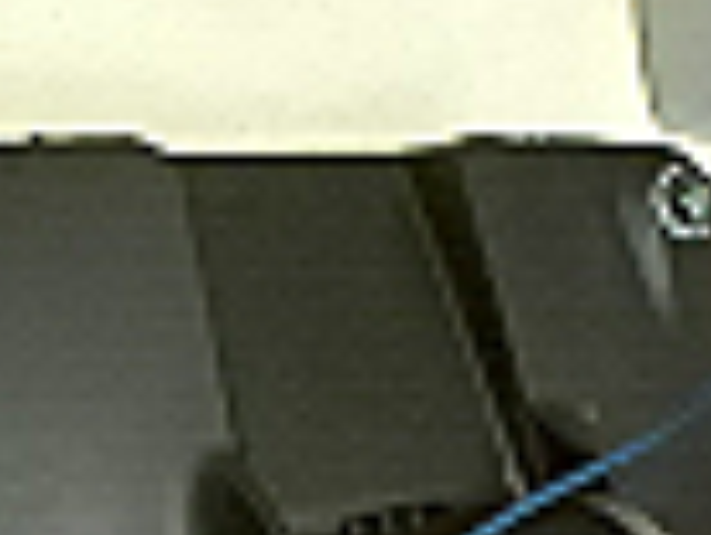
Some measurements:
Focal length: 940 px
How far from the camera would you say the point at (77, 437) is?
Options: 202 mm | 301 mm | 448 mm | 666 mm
448 mm
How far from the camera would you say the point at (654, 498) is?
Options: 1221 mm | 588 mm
588 mm
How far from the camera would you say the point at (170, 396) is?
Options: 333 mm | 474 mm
474 mm
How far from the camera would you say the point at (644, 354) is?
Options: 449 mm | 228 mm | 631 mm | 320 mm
631 mm
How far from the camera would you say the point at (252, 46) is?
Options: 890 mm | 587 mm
890 mm
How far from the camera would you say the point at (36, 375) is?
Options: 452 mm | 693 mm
452 mm
